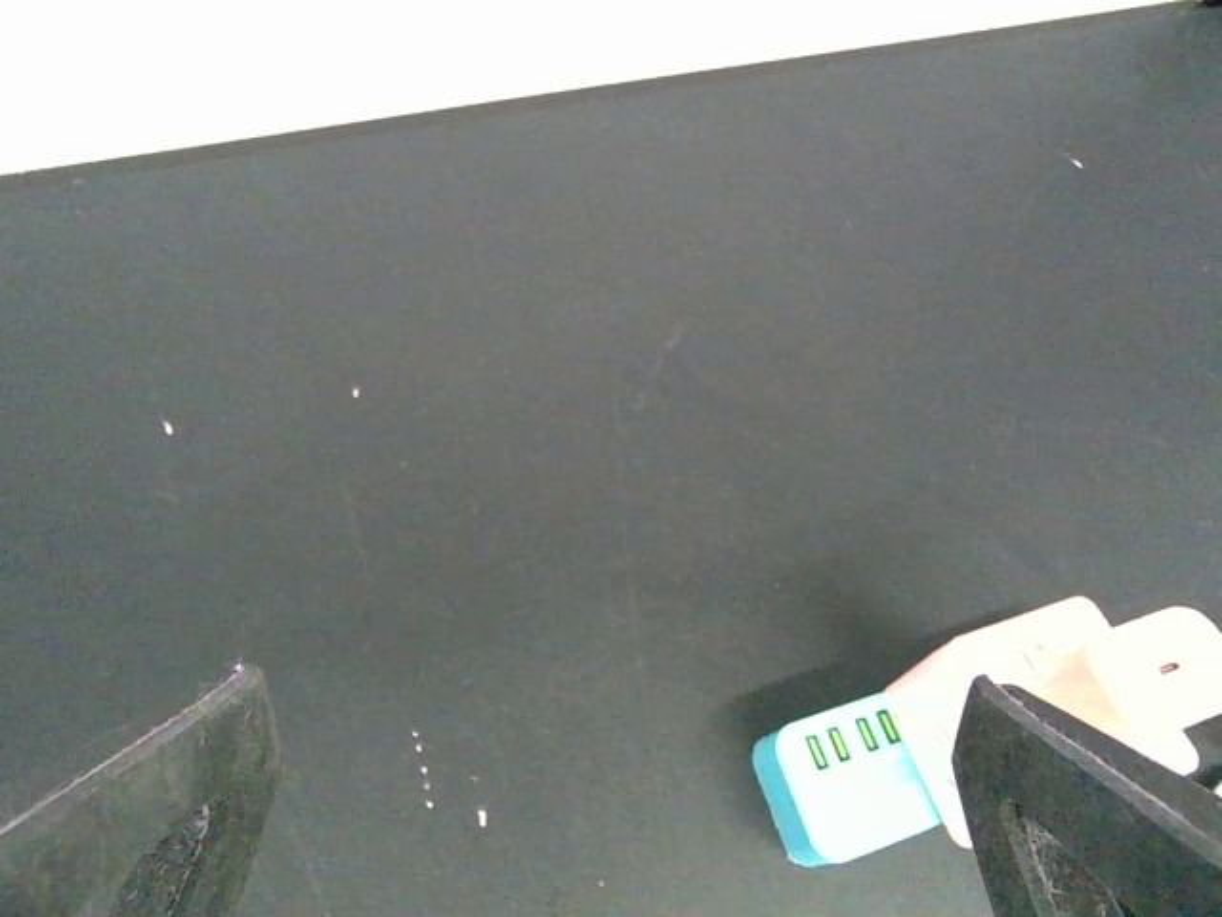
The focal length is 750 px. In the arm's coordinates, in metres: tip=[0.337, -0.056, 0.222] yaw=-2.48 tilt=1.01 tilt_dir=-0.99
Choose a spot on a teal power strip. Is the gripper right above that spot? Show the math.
Teal power strip: at (842, 788)
Spot straight below the gripper: (550, 860)
Error right in the picture ~ 0.104 m
Error up in the picture ~ 0.023 m
Picture right, in the arm's axes = (cos(yaw), sin(yaw)) = (cos(-2.48), sin(-2.48)) = (-0.789, -0.614)
Picture up, in the arm's axes = (-sin(yaw), cos(yaw)) = (0.614, -0.789)
Move = error right * picture right + error up * picture up = 0.104 * (-0.789, -0.614) + 0.023 * (0.614, -0.789) = (-0.068, -0.082) m
Target = tip + move = (0.337, -0.056) + (-0.068, -0.082) = (0.269, -0.138) m
Length of the move = sqrt((-0.068)**2 + (-0.082)**2) = 0.107 m
Lined up (within 0.02 m)? 0.107 >= 0.02, so no
